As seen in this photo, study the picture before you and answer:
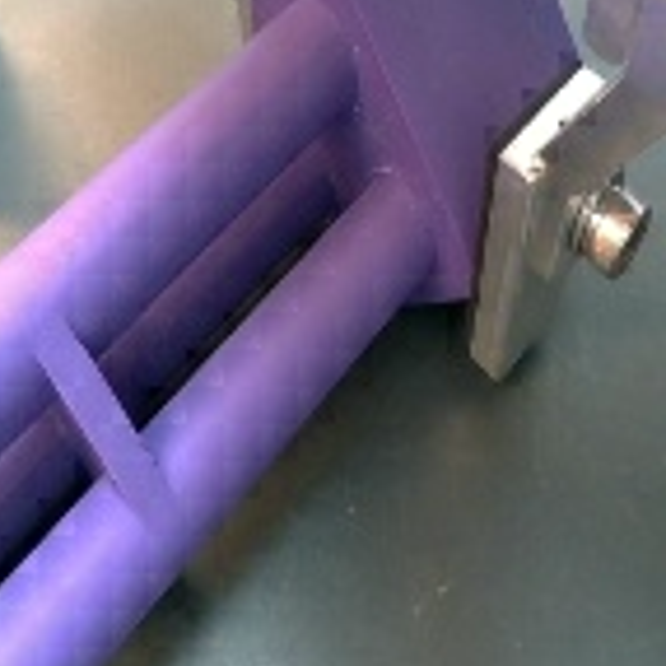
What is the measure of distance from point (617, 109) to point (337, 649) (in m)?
0.076

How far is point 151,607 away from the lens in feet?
0.362

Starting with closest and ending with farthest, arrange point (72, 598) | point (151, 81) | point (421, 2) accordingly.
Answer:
1. point (72, 598)
2. point (421, 2)
3. point (151, 81)

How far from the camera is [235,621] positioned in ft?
0.392

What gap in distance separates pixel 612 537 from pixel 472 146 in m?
0.057

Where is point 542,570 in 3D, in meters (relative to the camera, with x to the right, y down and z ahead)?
(0.036, 0.030, 0.122)

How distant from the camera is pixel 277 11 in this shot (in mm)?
132

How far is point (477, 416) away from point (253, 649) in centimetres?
5.1

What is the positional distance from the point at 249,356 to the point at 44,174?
78 mm

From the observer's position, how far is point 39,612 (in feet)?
0.330

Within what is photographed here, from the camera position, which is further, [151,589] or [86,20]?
[86,20]

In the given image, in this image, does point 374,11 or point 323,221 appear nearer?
point 374,11

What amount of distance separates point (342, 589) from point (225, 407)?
3.1 centimetres

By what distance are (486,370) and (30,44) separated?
0.133 meters

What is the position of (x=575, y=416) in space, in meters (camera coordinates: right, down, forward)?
(0.046, 0.012, 0.135)

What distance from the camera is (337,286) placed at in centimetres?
12.3

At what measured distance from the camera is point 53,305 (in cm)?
10.0

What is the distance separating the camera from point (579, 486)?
5.05 inches

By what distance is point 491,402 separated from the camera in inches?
5.38

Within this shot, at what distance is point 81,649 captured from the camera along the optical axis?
0.102 meters

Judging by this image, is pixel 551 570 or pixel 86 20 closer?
pixel 551 570

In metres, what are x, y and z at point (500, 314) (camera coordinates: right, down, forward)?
(0.030, -0.002, 0.130)

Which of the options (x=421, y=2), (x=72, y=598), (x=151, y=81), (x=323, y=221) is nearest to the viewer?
(x=72, y=598)
